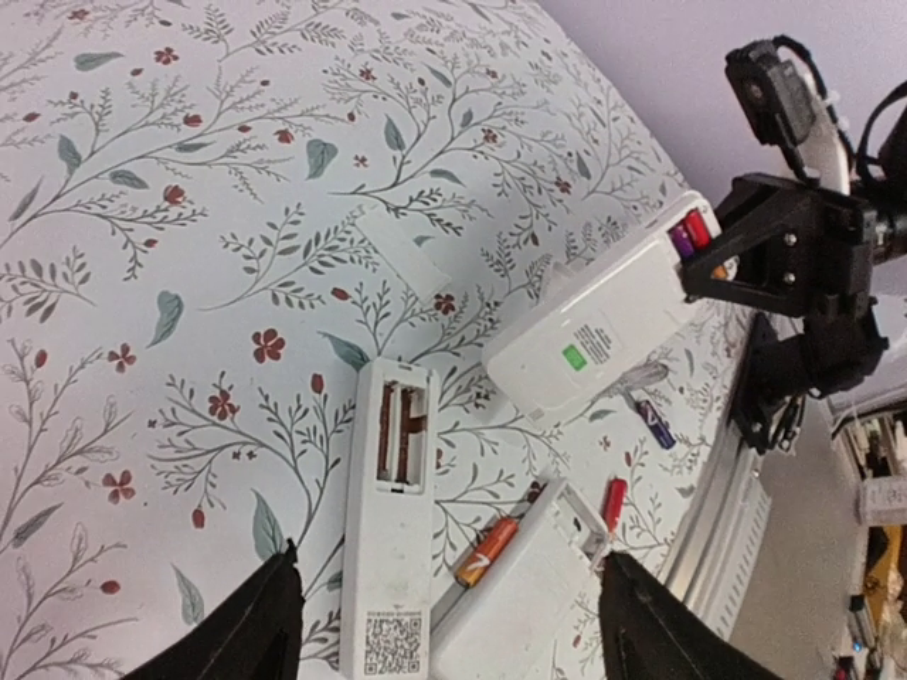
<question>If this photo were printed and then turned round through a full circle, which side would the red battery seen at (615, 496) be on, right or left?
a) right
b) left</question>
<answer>a) right</answer>
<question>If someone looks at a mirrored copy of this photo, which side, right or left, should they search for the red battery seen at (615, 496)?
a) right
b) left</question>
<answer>b) left</answer>
